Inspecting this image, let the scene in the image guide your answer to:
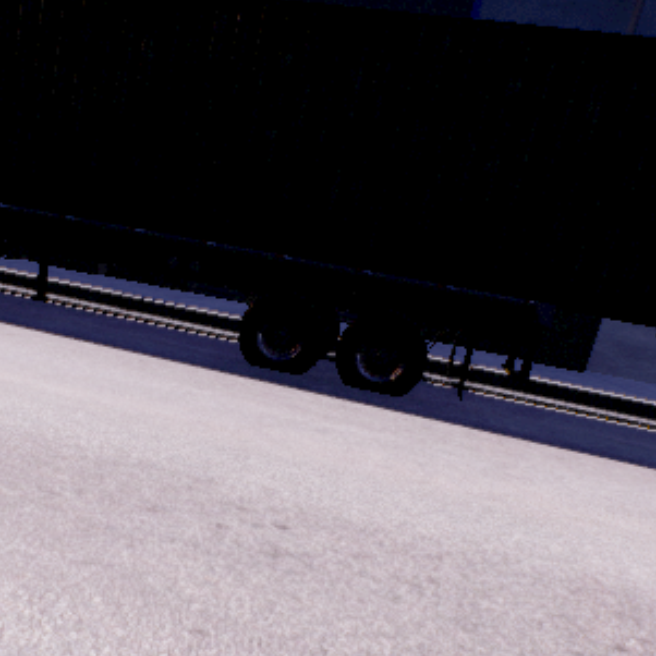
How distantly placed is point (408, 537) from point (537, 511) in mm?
1290

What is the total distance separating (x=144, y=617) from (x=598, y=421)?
8.23 meters

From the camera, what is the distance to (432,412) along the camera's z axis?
7.03 metres

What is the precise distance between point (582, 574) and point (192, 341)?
6.45 meters

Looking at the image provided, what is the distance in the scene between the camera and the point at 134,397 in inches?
188

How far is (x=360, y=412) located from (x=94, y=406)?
8.49 feet

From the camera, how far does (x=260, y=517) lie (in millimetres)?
2924

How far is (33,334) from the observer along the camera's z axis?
669 centimetres

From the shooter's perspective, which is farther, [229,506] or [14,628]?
[229,506]

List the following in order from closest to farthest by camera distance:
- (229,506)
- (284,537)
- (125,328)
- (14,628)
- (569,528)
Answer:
(14,628) → (284,537) → (229,506) → (569,528) → (125,328)

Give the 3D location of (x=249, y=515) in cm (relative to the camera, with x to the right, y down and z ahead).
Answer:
(-34, 82, 292)

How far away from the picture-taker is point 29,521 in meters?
2.30

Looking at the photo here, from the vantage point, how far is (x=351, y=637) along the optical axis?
205cm

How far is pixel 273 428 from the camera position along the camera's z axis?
4.78 metres

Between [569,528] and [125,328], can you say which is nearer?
[569,528]

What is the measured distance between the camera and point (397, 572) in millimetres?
2676

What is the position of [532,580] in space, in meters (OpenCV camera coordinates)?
(0.84, 1.07, 2.94)

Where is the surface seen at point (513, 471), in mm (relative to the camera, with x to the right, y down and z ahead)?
(1265, 1048, 5067)

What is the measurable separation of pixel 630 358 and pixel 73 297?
12325 millimetres

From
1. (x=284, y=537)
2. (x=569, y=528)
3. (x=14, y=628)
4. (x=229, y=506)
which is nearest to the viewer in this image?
(x=14, y=628)

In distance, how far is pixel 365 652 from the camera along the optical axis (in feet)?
6.47

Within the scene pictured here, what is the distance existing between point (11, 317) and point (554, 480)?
5863mm
